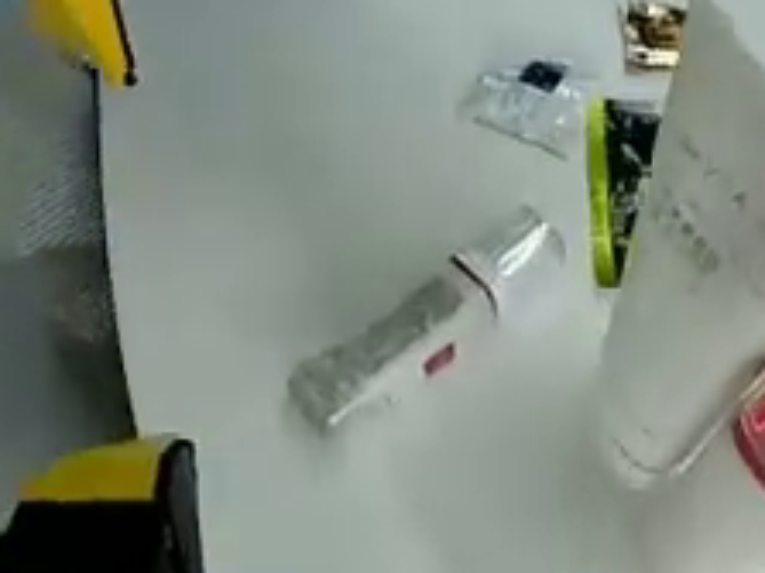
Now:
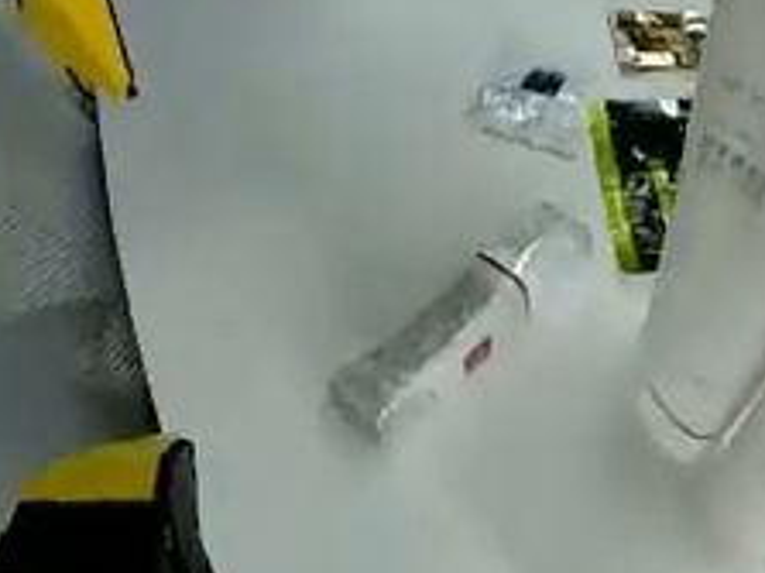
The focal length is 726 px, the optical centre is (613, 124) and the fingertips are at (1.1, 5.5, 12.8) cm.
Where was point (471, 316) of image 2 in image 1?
[435, 323]
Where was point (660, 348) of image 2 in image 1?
[615, 379]
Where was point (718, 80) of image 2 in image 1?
[677, 141]
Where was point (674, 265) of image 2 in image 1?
[623, 312]
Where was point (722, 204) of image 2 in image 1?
[669, 267]
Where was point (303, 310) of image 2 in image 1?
[279, 301]
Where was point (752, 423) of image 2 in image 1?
[697, 471]
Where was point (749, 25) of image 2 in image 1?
[710, 93]
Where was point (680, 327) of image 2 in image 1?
[629, 373]
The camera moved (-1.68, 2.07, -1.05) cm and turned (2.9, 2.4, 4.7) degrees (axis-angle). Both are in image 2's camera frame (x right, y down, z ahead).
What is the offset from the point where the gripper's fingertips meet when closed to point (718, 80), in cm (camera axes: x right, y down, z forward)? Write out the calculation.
Match in image 1: (677, 141)
Lens distortion: small
With the camera's turn undone = (677, 141) rotated by (-2.9, -2.4, -4.7) degrees = (649, 174)
Shift in y = 174 − 80 = 94 px
Pixels from centre = 174 − 124 = 50 px
Depth = (focal length × move down − pixels from centre × move ahead) / shift = (726 × 2.07 − 50 × (-1.05)) / 94 = (1502.82 − (-52.5)) / 94 = 1555.32 / 94 = 16.5 cm
Right of the camera = (x − centre x) × depth / focal length = (718 − 613) × 16.5 / 726 = 2.4 cm
Down from the camera = (y − centre y) × depth / focal length = (80 − 124) × 16.5 / 726 = -1.0 cm
Offset = (right, down, depth) − fingertips = (2.4, -1.0, 16.5) − (1.1, 5.5, 12.8) = (1.3, -6.5, 3.7) cm
Would closing now pinch that exact spot? no
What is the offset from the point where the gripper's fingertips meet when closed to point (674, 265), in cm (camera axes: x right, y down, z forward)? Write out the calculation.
Match in image 1: (623, 312)
Lens distortion: small
With the camera's turn undone = (623, 312) rotated by (-2.9, -2.4, -4.7) degrees = (610, 351)
Shift in y = 351 − 265 = 86 px
Pixels from centre = 351 − 124 = 227 px
Depth = (focal length × move down − pixels from centre × move ahead) / shift = (726 × 2.07 − 227 × (-1.05)) / 86 = (1502.82 − (-238.35)) / 86 = 1741.17 / 86 = 20.2 cm
Right of the camera = (x − centre x) × depth / focal length = (674 − 613) × 20.2 / 726 = 1.7 cm
Down from the camera = (y − centre y) × depth / focal length = (265 − 124) × 20.2 / 726 = 3.9 cm
Offset = (right, down, depth) − fingertips = (1.7, 3.9, 20.2) − (1.1, 5.5, 12.8) = (0.6, -1.6, 7.4) cm
Would closing now pinch that exact spot? no
